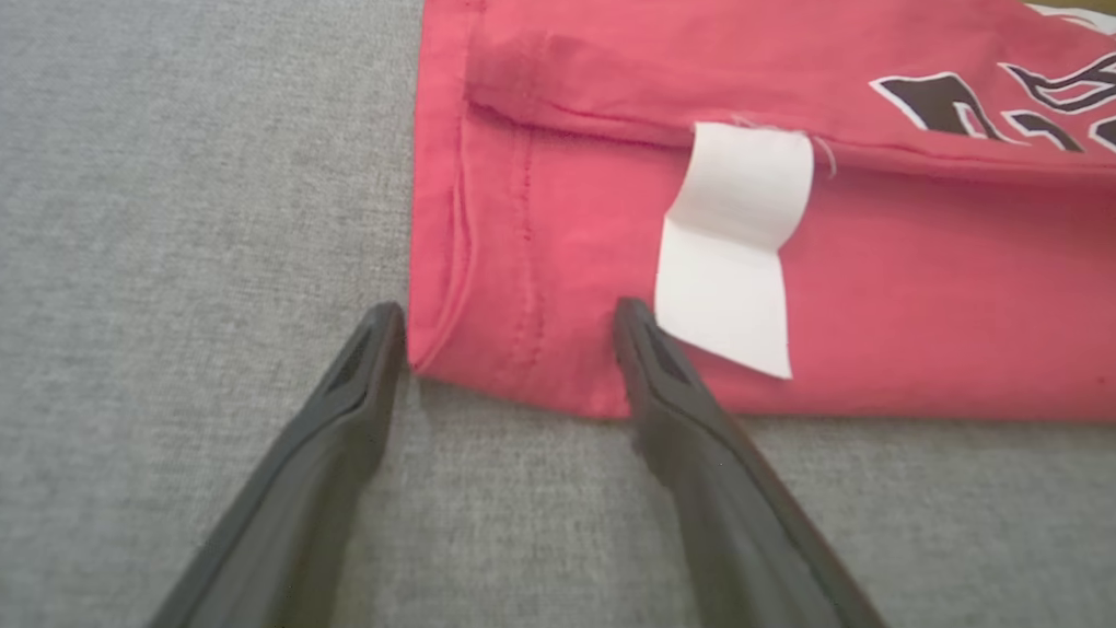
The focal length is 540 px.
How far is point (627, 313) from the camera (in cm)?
10.0
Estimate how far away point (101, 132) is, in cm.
11.5
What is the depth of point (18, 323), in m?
0.088
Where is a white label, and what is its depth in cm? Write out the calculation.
Pixel: (736, 248)
Endpoints: (662, 241), (778, 254)
Size in pixels = sqrt((778 - 662)^2 + (254 - 241)^2) = 117 px
Physical size: about 2.6 cm
Depth = focal length * physical size / size in pixels = 540 * 2.6 / 117 = 12.0 cm
